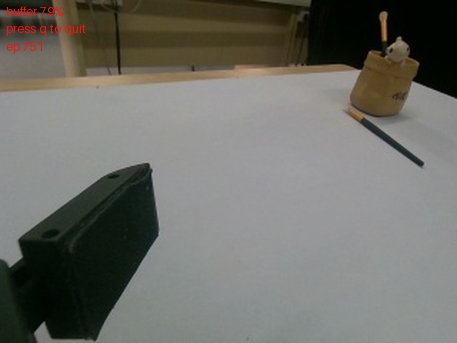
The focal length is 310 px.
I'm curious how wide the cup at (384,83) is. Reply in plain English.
Somewhere near 2.9 in.
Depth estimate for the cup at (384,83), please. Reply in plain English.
16.5 in, roughly.
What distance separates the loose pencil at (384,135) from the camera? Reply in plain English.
I'd say 14.8 in.
